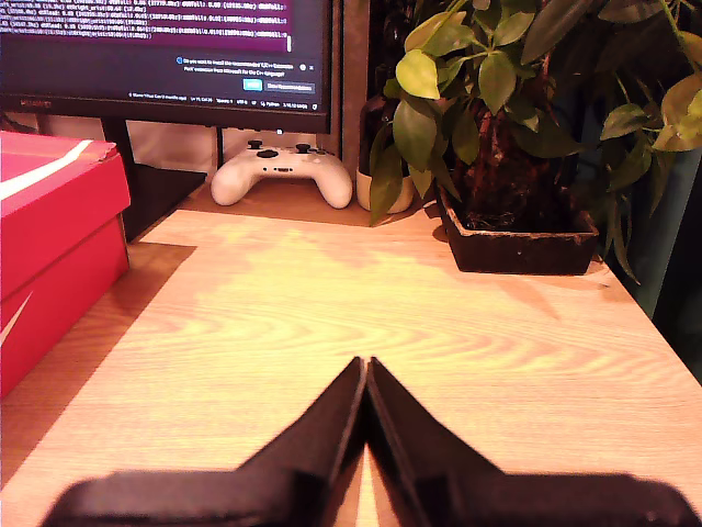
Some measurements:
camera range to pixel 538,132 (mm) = 409
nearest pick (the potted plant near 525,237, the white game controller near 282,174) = potted plant
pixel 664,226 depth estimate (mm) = 493
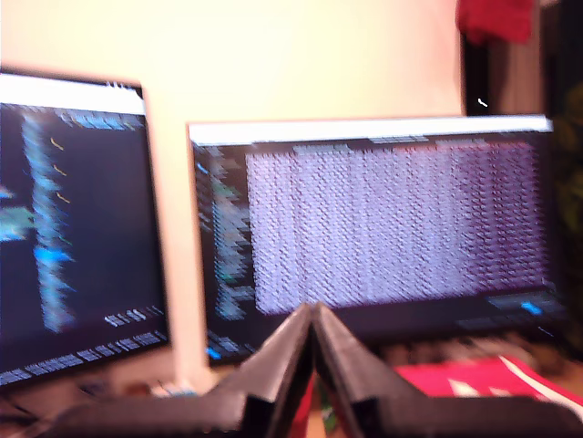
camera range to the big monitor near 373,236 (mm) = 594
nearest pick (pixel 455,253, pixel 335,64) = pixel 455,253
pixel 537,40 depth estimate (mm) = 728
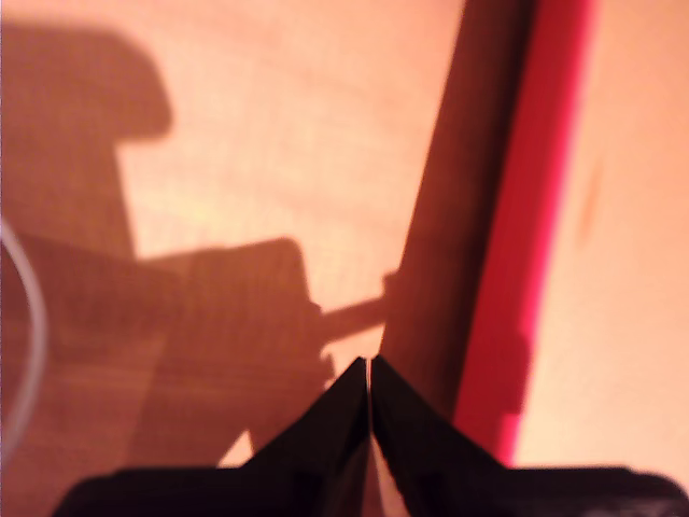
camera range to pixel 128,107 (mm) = 136
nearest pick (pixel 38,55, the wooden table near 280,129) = pixel 38,55
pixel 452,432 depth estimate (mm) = 90
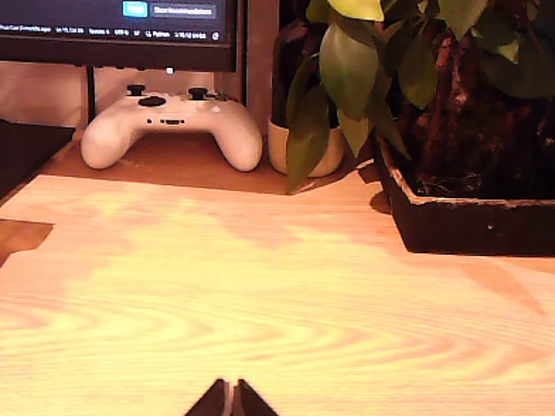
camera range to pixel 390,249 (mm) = 461
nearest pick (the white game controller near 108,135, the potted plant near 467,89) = potted plant
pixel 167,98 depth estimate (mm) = 587
